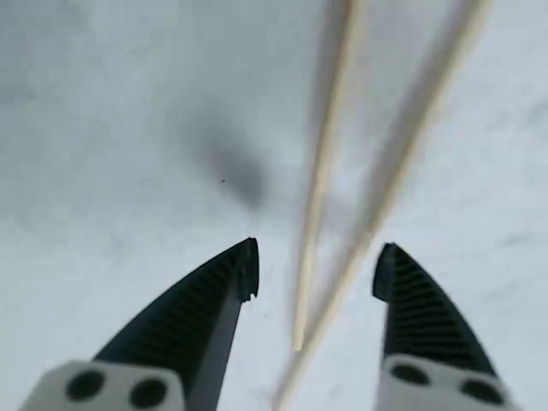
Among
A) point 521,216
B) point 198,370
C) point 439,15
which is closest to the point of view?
point 198,370

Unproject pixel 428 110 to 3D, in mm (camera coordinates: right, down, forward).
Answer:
(52, -34, 138)

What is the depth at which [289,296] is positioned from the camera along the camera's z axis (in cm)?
17.7

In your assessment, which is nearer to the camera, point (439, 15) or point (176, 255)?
point (439, 15)

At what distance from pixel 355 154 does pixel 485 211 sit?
0.058m

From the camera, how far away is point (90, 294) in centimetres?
17.7

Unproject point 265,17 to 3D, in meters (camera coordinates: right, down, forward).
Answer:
(-0.005, -0.061, 0.125)

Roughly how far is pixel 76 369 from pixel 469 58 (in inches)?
5.60

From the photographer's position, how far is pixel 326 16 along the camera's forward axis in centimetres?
12.5

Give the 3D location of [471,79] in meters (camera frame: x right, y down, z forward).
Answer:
(0.065, -0.043, 0.133)

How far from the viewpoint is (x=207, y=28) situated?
4.98 inches

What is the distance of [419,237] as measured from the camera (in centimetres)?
16.1

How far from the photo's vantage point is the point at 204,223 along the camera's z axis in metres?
0.160

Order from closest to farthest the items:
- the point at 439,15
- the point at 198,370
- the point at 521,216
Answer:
the point at 198,370 → the point at 439,15 → the point at 521,216

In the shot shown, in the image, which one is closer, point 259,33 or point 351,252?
point 259,33

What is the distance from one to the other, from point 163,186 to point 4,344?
12.7 centimetres

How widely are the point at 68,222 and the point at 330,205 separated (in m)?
0.108

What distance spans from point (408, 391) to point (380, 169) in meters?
0.092

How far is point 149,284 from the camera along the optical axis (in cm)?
17.3

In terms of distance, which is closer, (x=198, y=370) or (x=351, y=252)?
(x=198, y=370)

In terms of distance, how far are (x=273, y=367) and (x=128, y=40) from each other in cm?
16.0

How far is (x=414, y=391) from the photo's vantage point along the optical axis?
0.072 meters

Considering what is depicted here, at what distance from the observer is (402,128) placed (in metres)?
0.141
